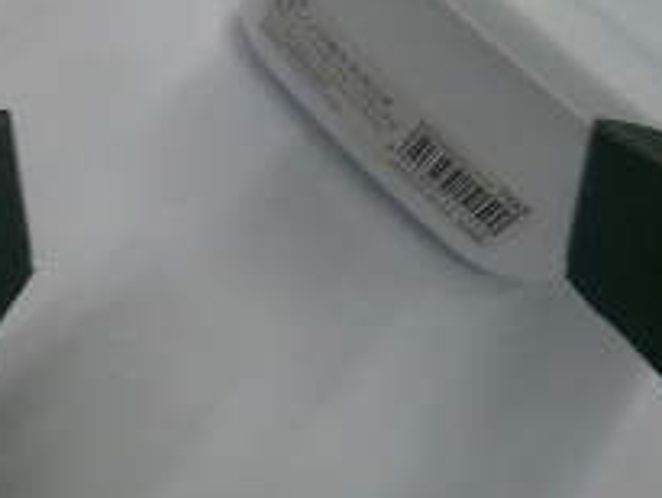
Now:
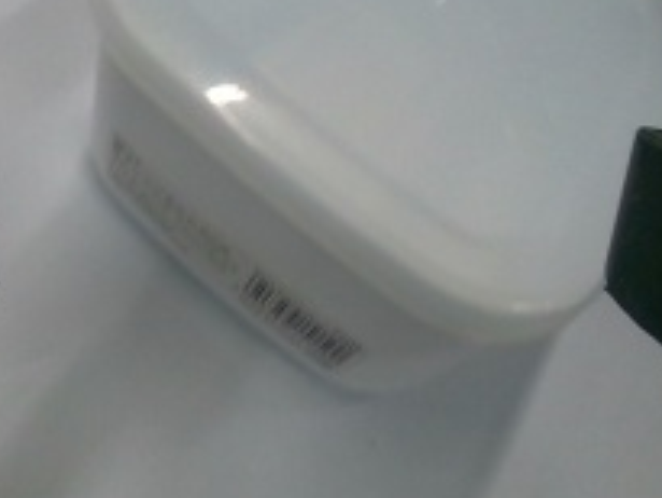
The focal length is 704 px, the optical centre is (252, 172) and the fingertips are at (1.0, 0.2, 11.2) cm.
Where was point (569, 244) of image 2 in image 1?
out of view
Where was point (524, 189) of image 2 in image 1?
out of view
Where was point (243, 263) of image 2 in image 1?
[408, 115]
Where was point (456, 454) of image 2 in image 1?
[602, 358]
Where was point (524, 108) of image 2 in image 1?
out of view
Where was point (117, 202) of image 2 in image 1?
[263, 63]
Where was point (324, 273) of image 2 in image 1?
[508, 114]
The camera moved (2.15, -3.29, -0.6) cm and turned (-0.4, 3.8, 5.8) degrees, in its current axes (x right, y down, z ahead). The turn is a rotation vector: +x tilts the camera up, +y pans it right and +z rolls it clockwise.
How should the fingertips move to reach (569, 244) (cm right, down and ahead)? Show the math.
In image 1: out of view, so can't triangulate
Depth ≈ 12.3 cm
Right of the camera = (x - centre x) · depth / focal length = (569 - 252) · 12.3 / 704 = 5.5 cm
Down from the camera = (y - centre y) · depth / focal length = (244 - 172) · 12.3 / 704 = 1.3 cm
Offset = (right, down, depth) - fingertips = (5.5, 1.3, 12.3) - (1.0, 0.2, 11.2) = (4.5, 1.1, 1.1) cm
Between the fingers? maybe
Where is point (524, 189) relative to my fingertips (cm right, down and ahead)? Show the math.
In image 1: out of view, so can't triangulate
Depth ≈ 12.8 cm
Right of the camera = (x - centre x) · depth / focal length = (524 - 252) · 12.8 / 704 = 4.9 cm
Down from the camera = (y - centre y) · depth / focal length = (189 - 172) · 12.8 / 704 = 0.3 cm
Offset = (right, down, depth) - fingertips = (4.9, 0.3, 12.8) - (1.0, 0.2, 11.2) = (3.9, 0.1, 1.6) cm
Between the fingers? no
